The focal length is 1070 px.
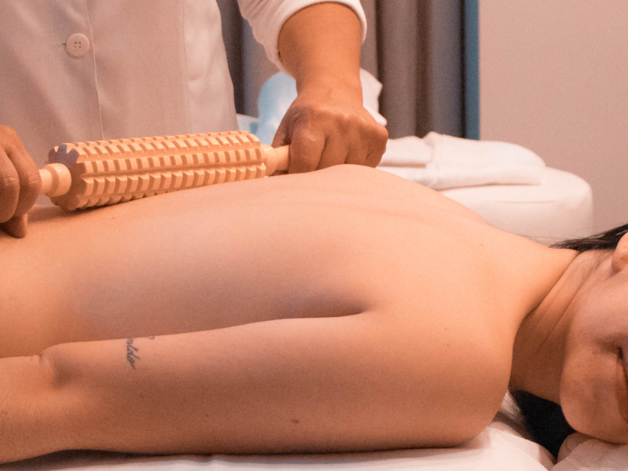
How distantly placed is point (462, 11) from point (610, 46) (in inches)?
17.5

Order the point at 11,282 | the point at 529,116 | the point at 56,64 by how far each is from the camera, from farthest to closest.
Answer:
the point at 529,116 → the point at 56,64 → the point at 11,282

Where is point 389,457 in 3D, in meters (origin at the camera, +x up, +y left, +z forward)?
(-0.21, -0.07, 1.00)

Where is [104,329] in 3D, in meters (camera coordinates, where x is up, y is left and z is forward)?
(-0.10, 0.22, 1.09)

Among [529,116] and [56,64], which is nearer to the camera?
[56,64]

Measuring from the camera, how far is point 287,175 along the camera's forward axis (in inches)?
49.9

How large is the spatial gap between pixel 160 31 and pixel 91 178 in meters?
0.43

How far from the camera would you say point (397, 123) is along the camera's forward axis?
295 cm

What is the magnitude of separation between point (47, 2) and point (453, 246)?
0.66 meters

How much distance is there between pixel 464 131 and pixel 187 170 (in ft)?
6.19

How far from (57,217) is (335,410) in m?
0.42

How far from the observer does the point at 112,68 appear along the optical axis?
148cm

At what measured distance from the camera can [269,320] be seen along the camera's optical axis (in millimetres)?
1023

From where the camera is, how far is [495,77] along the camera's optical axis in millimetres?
2694

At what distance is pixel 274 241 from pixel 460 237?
221 mm

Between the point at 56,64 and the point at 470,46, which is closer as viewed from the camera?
the point at 56,64

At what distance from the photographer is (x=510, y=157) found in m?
2.11

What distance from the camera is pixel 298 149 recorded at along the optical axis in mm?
1295

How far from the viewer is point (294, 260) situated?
41.8 inches

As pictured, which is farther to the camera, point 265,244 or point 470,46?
point 470,46

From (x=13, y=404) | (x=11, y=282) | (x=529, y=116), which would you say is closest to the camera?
(x=13, y=404)

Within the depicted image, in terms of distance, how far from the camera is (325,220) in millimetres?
1098

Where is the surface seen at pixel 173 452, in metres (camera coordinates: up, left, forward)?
(-0.21, 0.13, 1.00)
